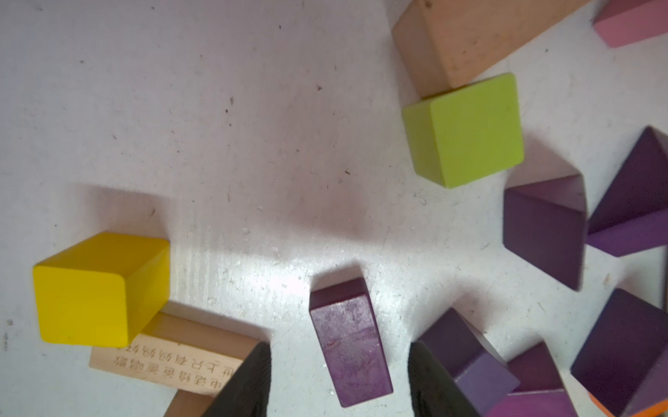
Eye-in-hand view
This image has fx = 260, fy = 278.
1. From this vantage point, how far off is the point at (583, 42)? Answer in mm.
109 millimeters
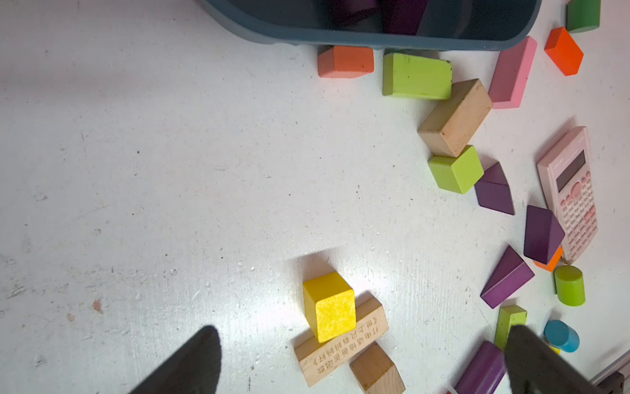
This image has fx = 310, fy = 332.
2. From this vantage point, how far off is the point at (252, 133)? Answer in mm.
208 millimeters
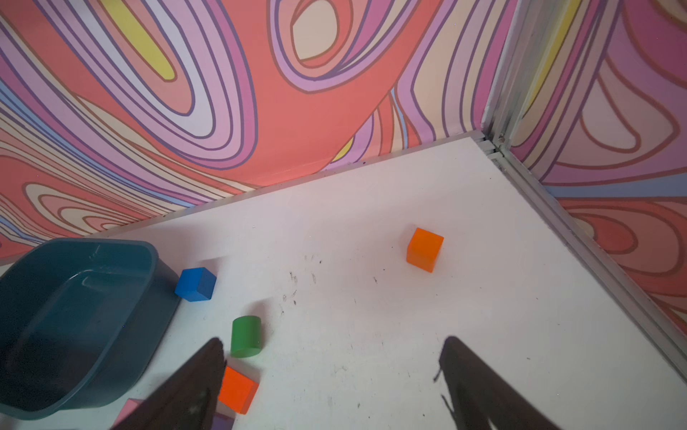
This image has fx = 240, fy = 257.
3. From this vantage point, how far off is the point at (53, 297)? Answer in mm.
356 millimeters
